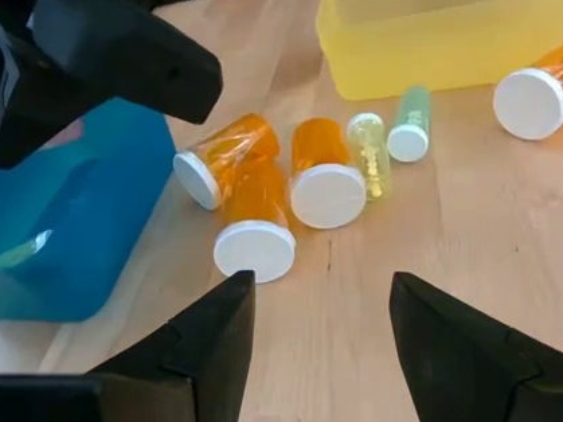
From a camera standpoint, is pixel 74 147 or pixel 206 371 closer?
pixel 206 371

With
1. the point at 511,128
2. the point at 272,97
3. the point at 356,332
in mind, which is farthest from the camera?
the point at 272,97

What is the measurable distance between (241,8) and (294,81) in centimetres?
24.5

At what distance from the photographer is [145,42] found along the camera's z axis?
14.3cm

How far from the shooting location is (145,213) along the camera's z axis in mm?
322

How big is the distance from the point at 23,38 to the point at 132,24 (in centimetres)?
7.6

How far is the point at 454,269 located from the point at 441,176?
0.246ft

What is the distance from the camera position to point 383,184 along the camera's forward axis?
0.926 ft

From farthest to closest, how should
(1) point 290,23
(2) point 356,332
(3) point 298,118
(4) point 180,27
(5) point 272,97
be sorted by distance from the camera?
(4) point 180,27
(1) point 290,23
(5) point 272,97
(3) point 298,118
(2) point 356,332

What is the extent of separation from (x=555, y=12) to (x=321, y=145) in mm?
183

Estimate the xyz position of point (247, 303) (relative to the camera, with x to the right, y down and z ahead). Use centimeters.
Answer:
(-0.7, 1.9, 9.1)

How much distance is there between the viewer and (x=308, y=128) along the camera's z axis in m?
0.30

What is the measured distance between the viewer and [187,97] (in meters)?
0.17

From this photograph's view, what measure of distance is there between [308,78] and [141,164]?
0.19 metres

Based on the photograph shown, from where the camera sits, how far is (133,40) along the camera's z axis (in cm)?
14.1

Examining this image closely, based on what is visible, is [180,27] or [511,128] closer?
[511,128]

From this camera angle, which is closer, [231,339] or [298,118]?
[231,339]

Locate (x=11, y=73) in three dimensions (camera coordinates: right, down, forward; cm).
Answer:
(-11.5, -5.9, 18.6)

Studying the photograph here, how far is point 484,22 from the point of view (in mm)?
299

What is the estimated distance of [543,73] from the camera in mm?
260

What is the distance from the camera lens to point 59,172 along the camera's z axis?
390 millimetres

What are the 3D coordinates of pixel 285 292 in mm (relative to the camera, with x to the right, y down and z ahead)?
(2, 47, 252)

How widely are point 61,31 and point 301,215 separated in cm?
16.0
